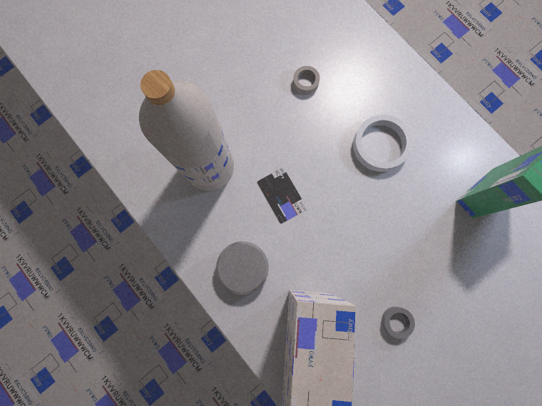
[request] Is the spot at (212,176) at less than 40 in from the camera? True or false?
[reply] True.
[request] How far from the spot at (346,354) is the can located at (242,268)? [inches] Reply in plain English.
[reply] Best guess: 9.9 in.
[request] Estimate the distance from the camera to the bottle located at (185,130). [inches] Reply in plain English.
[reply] 16.9 in or so.
